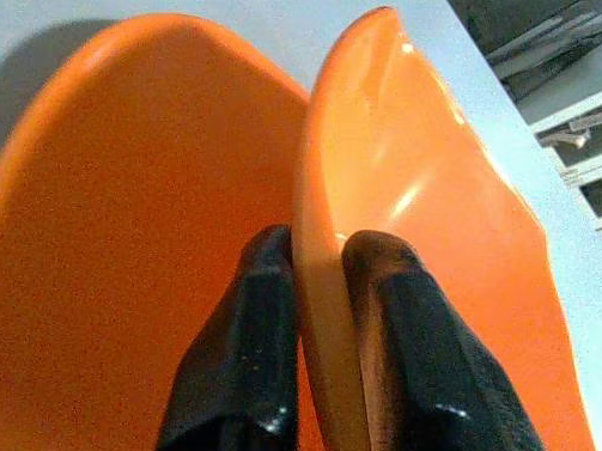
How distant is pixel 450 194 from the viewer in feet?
0.692

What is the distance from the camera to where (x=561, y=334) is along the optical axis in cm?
22.5

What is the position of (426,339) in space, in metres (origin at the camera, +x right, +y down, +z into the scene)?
(0.017, 0.015, 0.066)

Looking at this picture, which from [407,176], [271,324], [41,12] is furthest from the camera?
[407,176]

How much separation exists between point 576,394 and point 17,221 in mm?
225

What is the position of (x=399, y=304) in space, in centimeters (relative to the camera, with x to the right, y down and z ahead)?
(1.4, 1.1, 7.0)

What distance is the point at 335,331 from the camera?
0.259ft

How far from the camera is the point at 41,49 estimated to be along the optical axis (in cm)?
12.6

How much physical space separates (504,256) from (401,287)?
17.6cm

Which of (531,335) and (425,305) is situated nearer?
(425,305)

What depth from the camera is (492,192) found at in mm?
221

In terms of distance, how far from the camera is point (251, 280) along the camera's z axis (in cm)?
7.2

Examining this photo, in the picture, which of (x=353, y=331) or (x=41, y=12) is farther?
(x=41, y=12)

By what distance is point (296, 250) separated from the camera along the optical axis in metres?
0.085

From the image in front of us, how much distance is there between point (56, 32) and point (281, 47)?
0.119 metres

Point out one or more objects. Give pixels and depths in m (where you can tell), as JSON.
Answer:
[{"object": "bowl", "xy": [426, 199], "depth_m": 0.204}, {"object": "plate", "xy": [103, 233]}]

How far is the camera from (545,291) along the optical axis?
23.1cm

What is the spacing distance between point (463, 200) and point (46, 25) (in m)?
0.171
